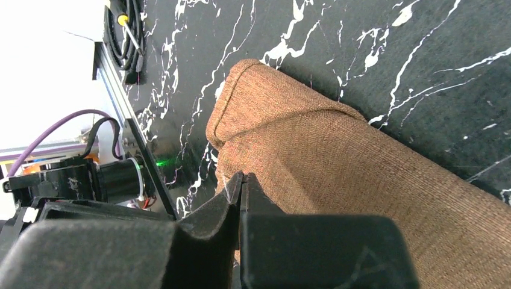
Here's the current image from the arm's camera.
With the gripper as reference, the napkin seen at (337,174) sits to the right.
